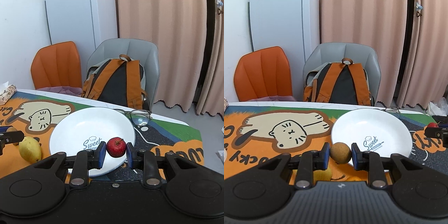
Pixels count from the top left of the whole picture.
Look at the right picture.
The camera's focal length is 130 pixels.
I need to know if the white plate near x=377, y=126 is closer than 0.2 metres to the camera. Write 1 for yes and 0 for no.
0
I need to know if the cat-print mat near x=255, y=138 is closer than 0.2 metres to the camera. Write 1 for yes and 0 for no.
0
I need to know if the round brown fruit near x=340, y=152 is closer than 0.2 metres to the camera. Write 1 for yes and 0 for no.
1
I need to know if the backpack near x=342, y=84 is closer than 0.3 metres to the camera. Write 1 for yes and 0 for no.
0
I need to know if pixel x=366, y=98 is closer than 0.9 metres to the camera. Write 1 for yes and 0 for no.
1
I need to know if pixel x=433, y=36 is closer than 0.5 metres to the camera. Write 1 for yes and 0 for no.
0
